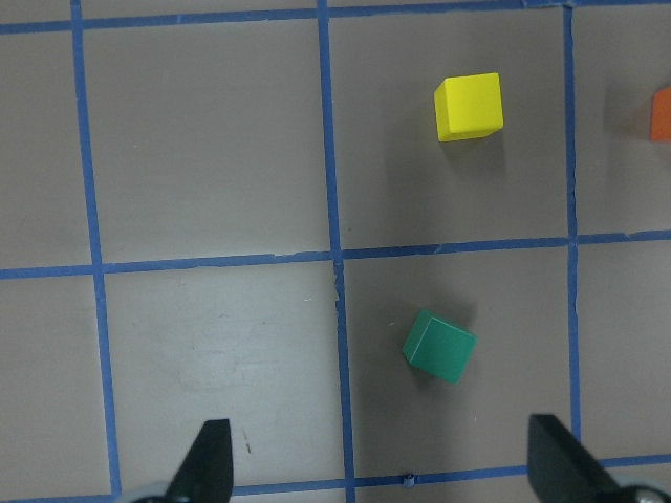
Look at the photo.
[INFO] the spot at pixel column 370, row 465 depth value: 50.2 centimeters
[INFO] 3D distance between the spot at pixel column 149, row 49 and the spot at pixel column 413, row 455: 48.4 centimeters
[INFO] the spot at pixel column 413, row 455 camera range: 50.3 centimeters
[INFO] direct distance the spot at pixel column 438, row 352–the spot at pixel column 160, row 277: 28.0 centimeters
[INFO] the spot at pixel column 340, row 154 depth estimate: 48.2 centimeters
